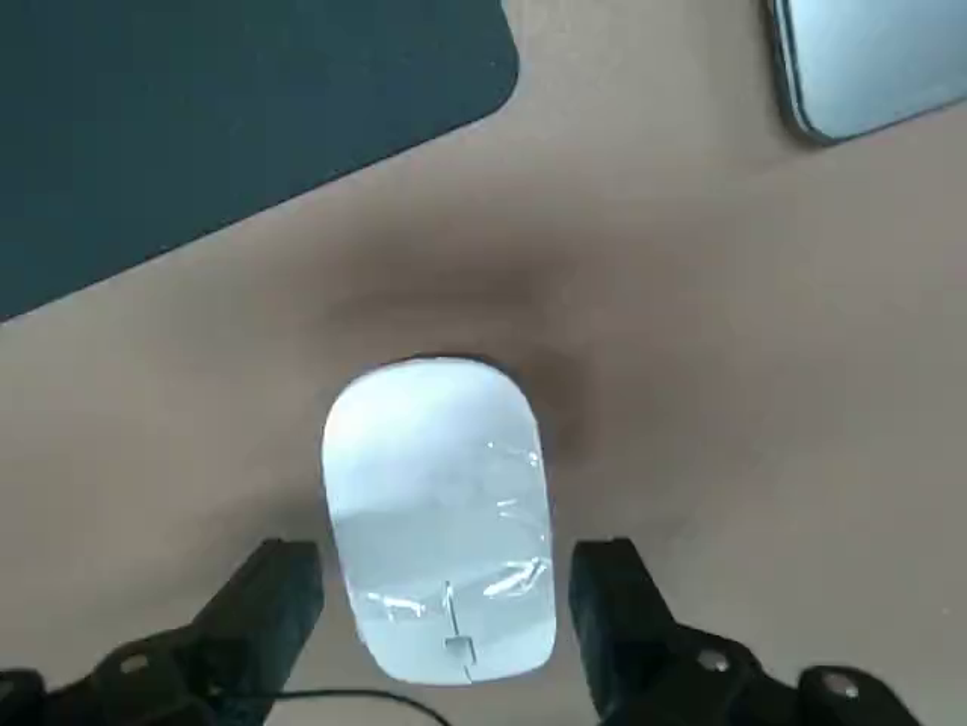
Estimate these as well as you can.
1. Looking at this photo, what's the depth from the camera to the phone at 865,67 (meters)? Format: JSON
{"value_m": 0.127}
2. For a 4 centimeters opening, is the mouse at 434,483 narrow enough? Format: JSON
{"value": false}
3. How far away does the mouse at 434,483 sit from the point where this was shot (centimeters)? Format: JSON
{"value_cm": 15.1}
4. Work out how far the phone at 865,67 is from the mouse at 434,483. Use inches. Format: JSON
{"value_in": 5.4}
